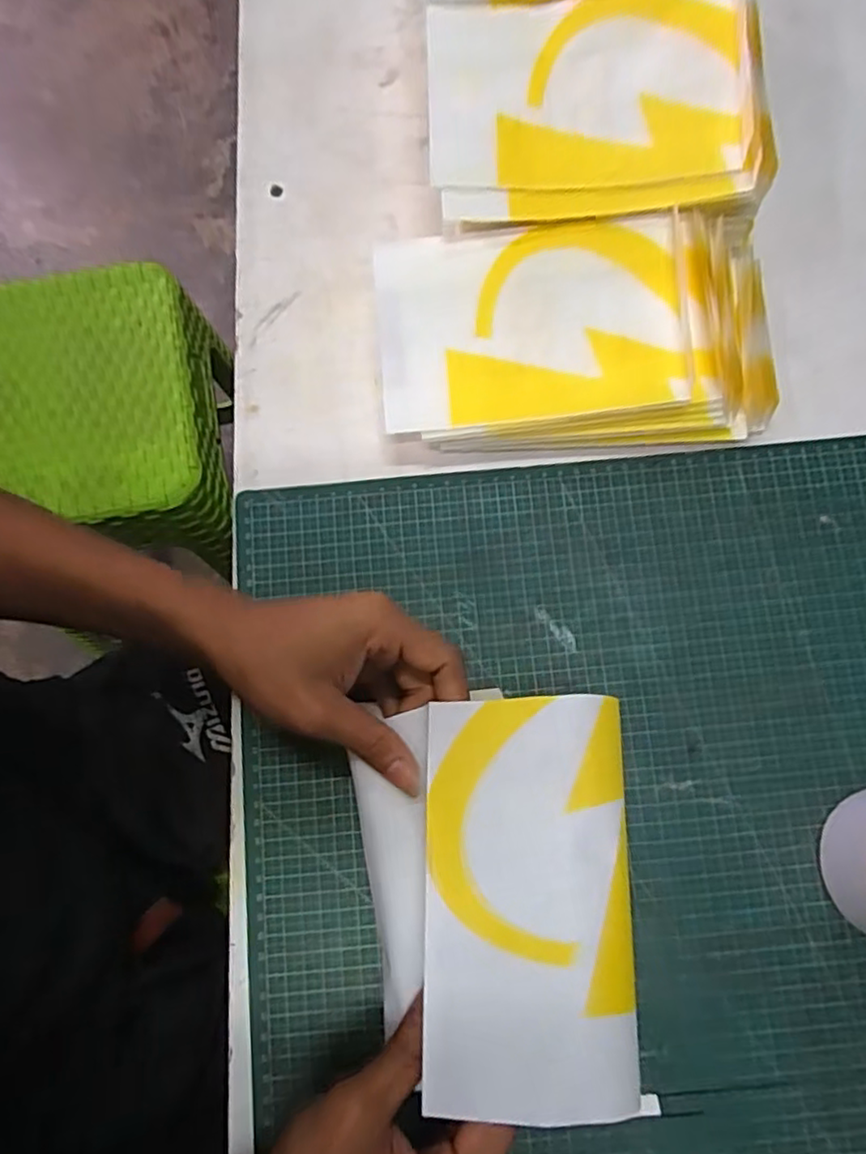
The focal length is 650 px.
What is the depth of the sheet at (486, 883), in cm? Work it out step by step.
Edge pixels: (486, 690), (528, 1128)
True span ≈ 20.0 cm
Apparent span = sqrt((528 - 486)^2 + (1128 - 690)^2) = 440 px
Depth = focal length * true span / apparent span = 650 * 20.0 / 440 = 29.5 cm
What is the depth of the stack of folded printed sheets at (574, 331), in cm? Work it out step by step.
Edge pixels: (377, 352), (767, 321)
True span ≈ 23.3 cm
Apparent span = sqrt((767 - 377)^2 + (352 - 321)^2) = 391 px
Depth = focal length * true span / apparent span = 650 * 23.3 / 391 = 38.7 cm
